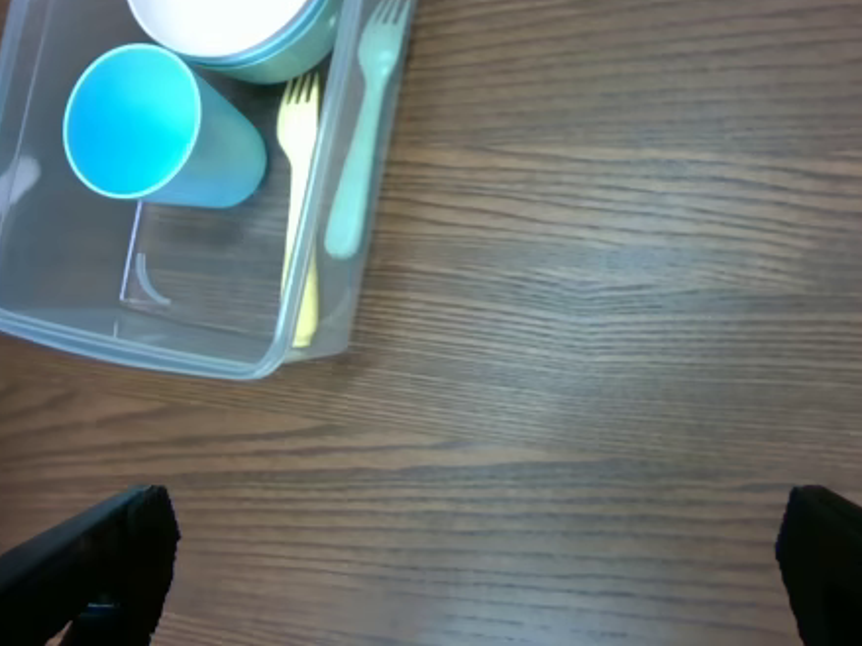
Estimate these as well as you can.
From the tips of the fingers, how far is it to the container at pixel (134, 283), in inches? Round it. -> 15 in
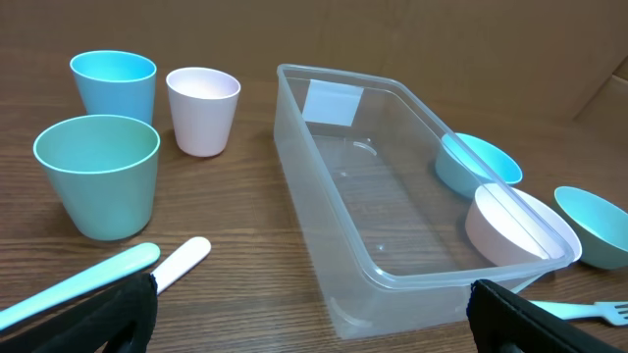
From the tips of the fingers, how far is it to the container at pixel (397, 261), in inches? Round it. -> 10 in
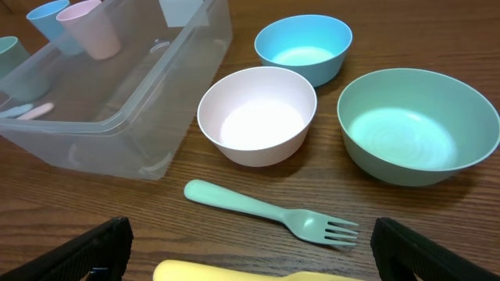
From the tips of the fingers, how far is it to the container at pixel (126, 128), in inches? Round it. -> 6 in
